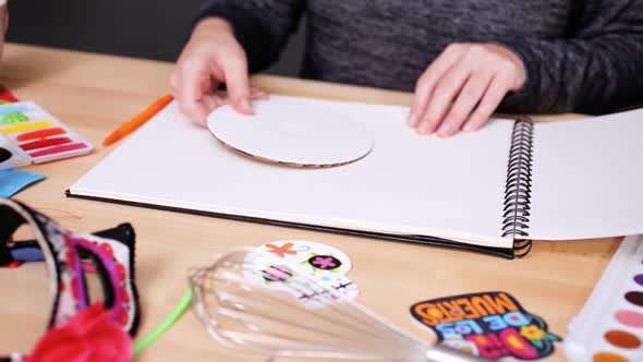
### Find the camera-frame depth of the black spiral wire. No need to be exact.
89 cm

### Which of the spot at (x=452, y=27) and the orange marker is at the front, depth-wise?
the orange marker

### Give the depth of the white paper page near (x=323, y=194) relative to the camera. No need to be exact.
88 cm

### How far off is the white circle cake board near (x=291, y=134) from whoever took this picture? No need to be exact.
97 cm

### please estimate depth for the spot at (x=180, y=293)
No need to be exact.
78 cm

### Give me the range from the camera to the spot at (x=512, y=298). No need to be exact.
79 cm

